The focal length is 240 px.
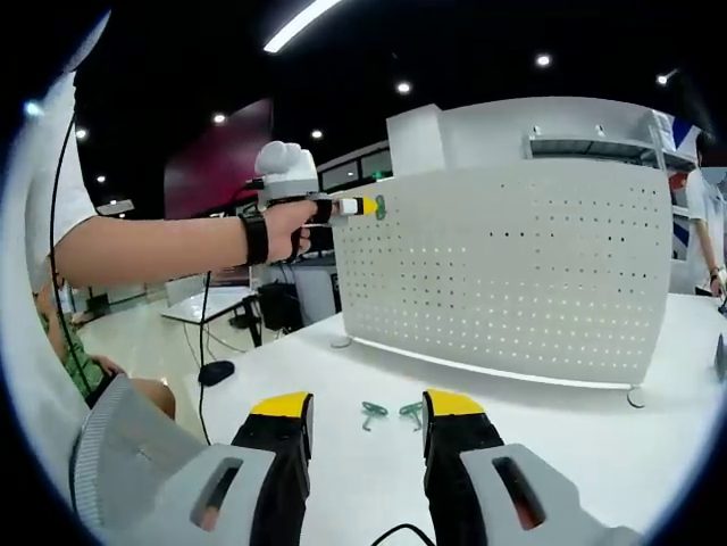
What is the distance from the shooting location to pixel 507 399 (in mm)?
308

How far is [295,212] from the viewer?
26.2 centimetres

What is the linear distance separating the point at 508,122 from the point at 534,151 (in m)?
0.603

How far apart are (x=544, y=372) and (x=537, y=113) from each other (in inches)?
115.93

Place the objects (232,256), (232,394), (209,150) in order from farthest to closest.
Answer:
(209,150)
(232,394)
(232,256)

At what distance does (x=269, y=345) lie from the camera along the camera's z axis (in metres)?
0.618

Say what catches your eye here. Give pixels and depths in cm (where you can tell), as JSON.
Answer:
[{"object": "hook", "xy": [381, 206]}, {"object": "table", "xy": [341, 375], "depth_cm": 45.7}]

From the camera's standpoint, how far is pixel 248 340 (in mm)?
2426

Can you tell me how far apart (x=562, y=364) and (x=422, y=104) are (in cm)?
347.5

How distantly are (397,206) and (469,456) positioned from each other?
446 mm

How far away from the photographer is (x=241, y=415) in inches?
12.94

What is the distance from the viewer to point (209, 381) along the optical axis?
0.407 m

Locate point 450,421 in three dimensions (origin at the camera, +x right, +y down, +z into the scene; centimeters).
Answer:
(3.0, 5.1, 7.3)

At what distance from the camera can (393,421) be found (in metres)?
0.316

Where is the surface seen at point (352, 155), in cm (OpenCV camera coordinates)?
(-26.9, -229.1, 394.4)

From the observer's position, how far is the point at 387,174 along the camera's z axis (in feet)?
11.792

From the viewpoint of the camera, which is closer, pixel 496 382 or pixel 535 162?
pixel 535 162

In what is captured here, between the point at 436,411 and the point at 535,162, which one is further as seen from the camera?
the point at 535,162
